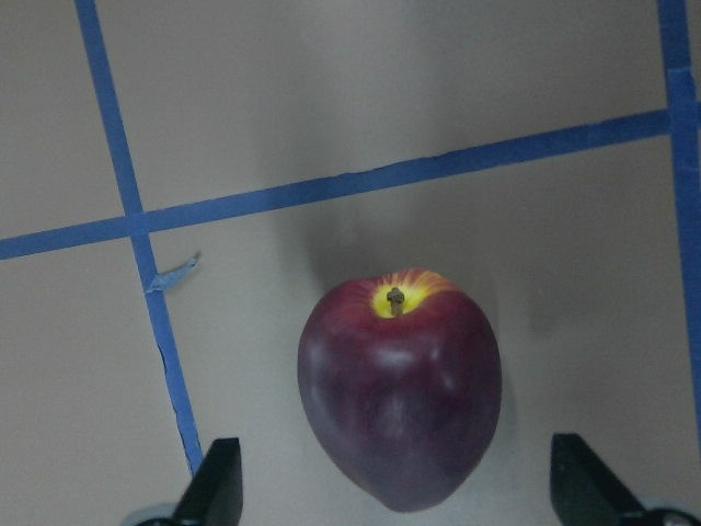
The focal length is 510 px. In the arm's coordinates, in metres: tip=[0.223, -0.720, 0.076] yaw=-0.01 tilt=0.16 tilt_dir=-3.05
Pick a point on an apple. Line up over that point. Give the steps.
Apple: at (400, 369)
Spot straight below the gripper: (396, 430)
Gap right in the picture ≈ 0.002 m
Gap up in the picture ≈ 0.020 m
Picture right, in the arm's axes = (cos(yaw), sin(yaw)) = (cos(-0.01), sin(-0.01)) = (1.000, -0.010)
Picture up, in the arm's axes = (-sin(yaw), cos(yaw)) = (0.010, 1.000)
Move = gap right × picture right + gap up × picture up = 0.002 × (1.000, -0.010) + 0.020 × (0.010, 1.000) = (0.002, 0.020) m
New position = tip + move = (0.223, -0.720) + (0.002, 0.020) = (0.225, -0.700) m
Distance to move = √(0.002² + 0.020²) = 0.02010 m
Lined up before the move (within 0.02 m)? 0.02010 ≥ 0.02, so no
